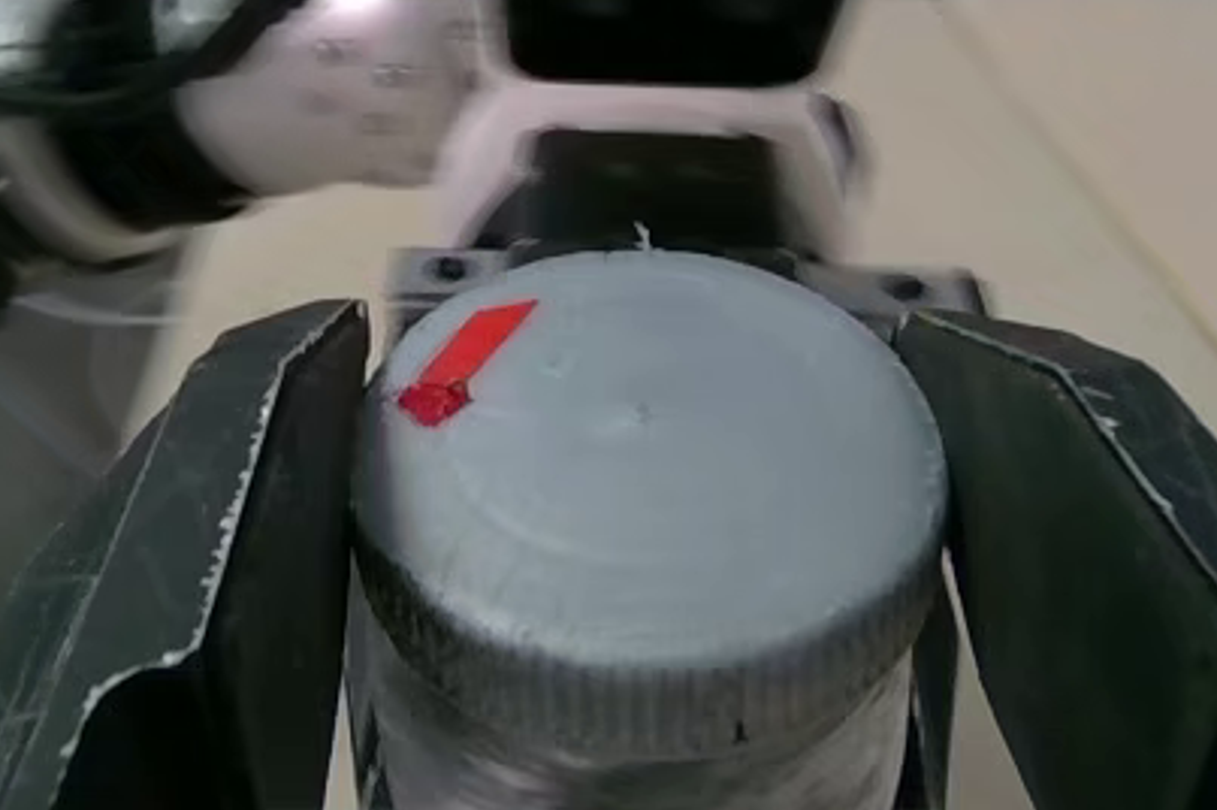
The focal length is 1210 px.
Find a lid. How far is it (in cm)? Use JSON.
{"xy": [644, 488], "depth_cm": 8.7}
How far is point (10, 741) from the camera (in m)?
0.057
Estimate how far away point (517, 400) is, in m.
0.095
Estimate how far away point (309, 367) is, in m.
0.084
